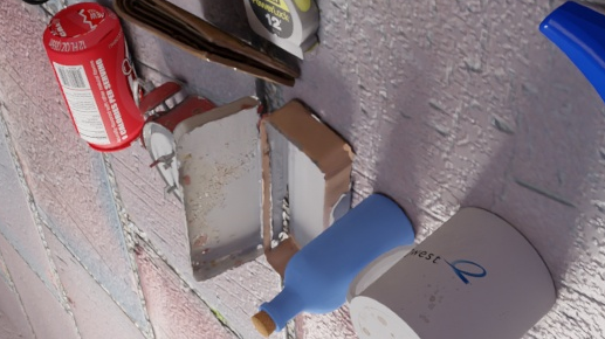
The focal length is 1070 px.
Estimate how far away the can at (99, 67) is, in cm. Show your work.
Edges: (72, 4), (120, 149)
Real span ≈ 14.8 cm
Span in the image = √((120 - 72)² + (149 - 4)²) = 153 px
Depth = focal length · real span / span in the image = 1070 · 14.8 / 153 = 103.5 cm
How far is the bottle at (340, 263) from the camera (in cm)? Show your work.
Edges: (259, 331), (401, 207)
Real span ≈ 13.3 cm
Span in the image = √((401 - 259)² + (331 - 207)²) = 189 px
Depth = focal length · real span / span in the image = 1070 · 13.3 / 189 = 75.3 cm
